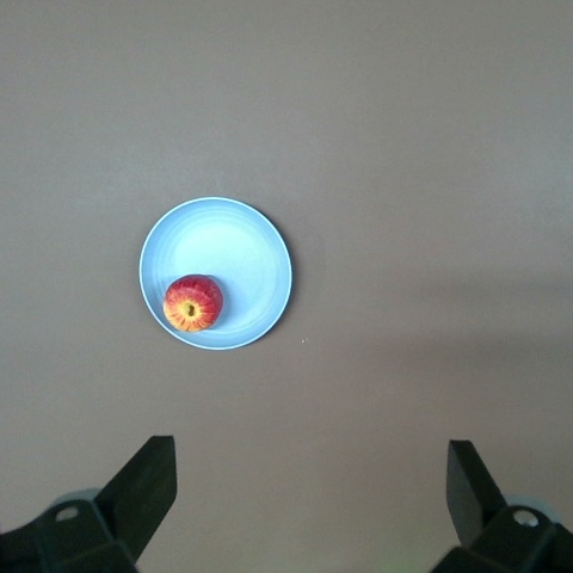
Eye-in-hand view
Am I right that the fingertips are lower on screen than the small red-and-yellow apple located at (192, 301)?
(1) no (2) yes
2

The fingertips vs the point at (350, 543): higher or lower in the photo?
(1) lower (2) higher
2

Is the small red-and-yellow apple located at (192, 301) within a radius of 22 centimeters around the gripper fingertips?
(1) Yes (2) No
2

